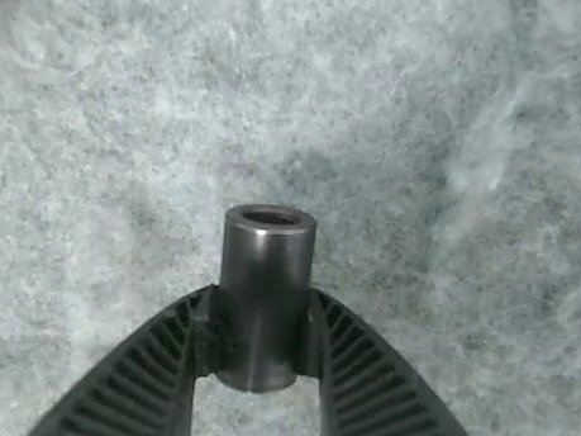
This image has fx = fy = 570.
Prompt: How far is the sleeve at (267, 290) from me, looking through this camera, in cm? Digits only.
Response: 11.3

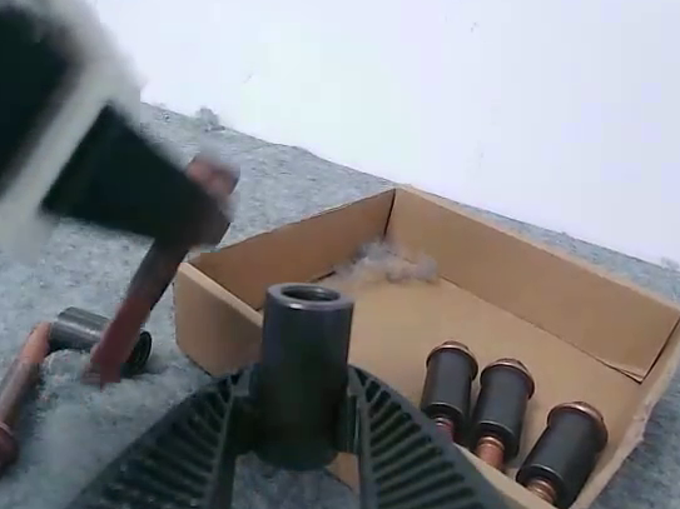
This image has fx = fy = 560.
Prompt: How far is the black cylindrical sleeve at (304, 357) from me, looking through this camera, in cm? Digits only.
Response: 11.1

